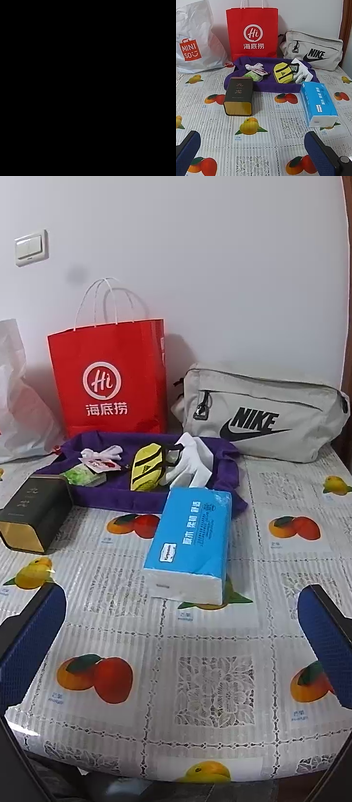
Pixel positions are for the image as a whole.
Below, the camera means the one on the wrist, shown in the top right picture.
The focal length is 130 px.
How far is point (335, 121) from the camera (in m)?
0.362
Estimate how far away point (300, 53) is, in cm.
58.4
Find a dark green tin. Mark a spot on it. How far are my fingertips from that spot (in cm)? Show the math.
Where the fingertips would meet: pixel (252, 129), depth ≈ 13.1 cm
Dark green tin: pixel (239, 96), depth ≈ 36.6 cm
Ahead = object depth - fingertip depth = 36.6 - 13.1 = 23.5 cm
Right of the fingertips ≈ -3.7 cm
Down from the fingertips ≈ -3.4 cm
Straight-line distance = √(ahead² + right² + down²) = √(23.5² + (-3.7)² + (-3.4)²) = 24.0 cm
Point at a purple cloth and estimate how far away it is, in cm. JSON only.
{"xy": [282, 87], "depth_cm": 45.6}
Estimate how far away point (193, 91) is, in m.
0.483
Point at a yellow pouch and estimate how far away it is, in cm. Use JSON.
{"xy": [282, 73], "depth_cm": 50.1}
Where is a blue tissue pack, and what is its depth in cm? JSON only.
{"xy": [318, 103], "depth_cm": 34.4}
